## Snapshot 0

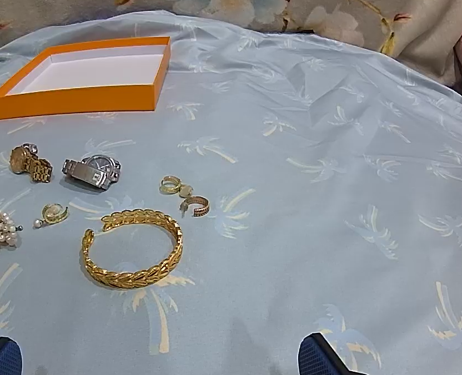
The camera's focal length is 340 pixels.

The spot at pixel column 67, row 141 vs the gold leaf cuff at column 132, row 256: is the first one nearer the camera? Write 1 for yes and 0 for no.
0
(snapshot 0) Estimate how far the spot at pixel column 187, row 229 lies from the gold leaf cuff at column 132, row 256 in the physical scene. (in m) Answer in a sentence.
The distance is about 0.04 metres.
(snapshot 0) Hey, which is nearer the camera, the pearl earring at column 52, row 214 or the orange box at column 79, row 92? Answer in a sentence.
That's the pearl earring.
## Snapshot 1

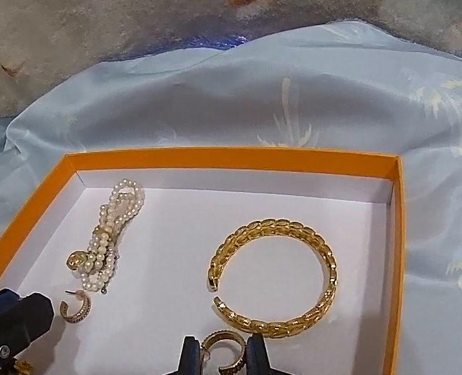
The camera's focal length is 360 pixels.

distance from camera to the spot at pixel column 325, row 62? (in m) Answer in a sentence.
Its depth is about 0.18 metres.
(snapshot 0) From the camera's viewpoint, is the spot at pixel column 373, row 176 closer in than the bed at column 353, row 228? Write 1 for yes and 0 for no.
0
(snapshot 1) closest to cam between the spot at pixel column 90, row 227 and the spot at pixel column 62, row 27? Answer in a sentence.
The spot at pixel column 90, row 227 is nearer the lens.
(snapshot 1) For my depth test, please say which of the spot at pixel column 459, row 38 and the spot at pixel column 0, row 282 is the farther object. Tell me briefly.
the spot at pixel column 459, row 38
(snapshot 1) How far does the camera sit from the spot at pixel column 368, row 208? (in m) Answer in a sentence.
Its depth is about 0.17 metres.
